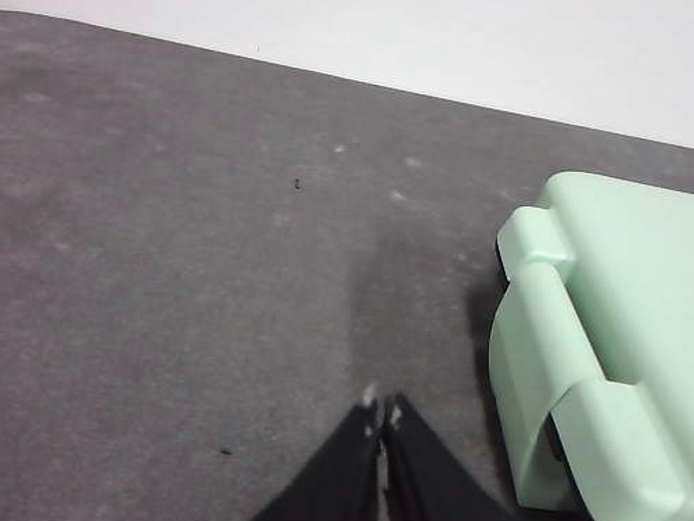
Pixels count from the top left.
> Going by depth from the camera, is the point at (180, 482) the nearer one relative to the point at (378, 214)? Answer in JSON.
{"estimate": true}
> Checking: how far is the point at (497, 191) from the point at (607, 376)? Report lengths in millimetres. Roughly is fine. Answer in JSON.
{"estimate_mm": 310}
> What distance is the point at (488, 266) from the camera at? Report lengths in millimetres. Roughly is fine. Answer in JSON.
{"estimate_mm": 413}
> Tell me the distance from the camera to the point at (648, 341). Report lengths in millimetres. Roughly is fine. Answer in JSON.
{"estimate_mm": 218}
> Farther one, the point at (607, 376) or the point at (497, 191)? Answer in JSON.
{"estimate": "point at (497, 191)"}
